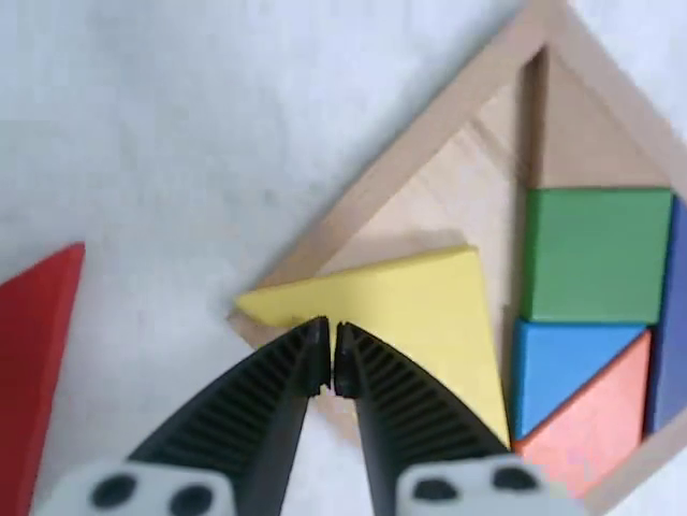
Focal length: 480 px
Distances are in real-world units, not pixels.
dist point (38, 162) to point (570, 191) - 5.9 inches
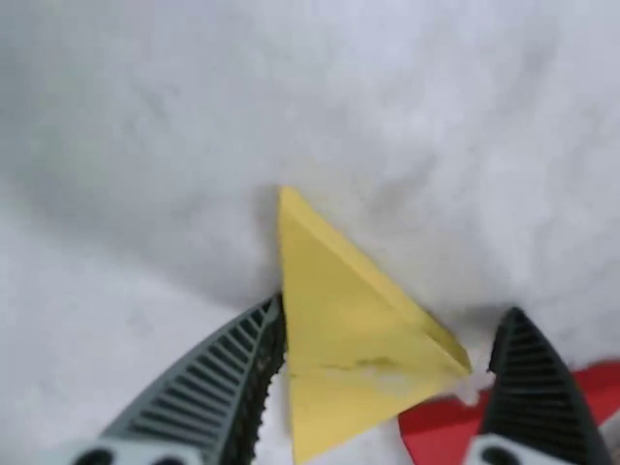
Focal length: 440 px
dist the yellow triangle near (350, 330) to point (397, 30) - 2.7 inches
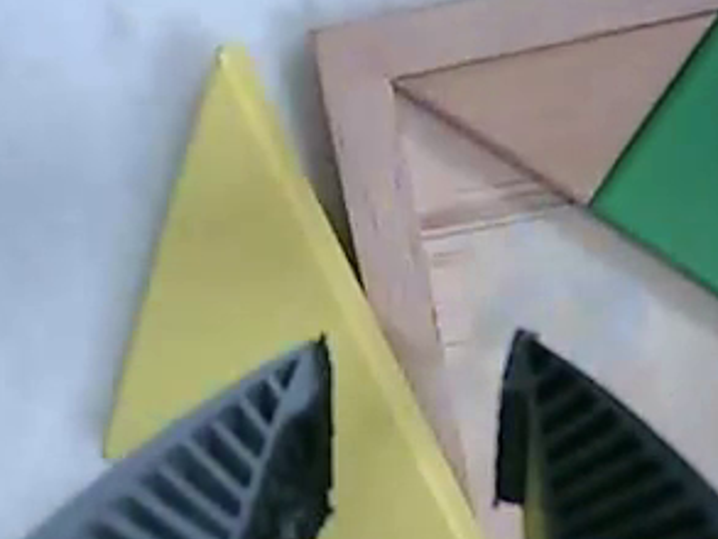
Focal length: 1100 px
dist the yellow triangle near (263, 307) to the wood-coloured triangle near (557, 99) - 2.1 inches
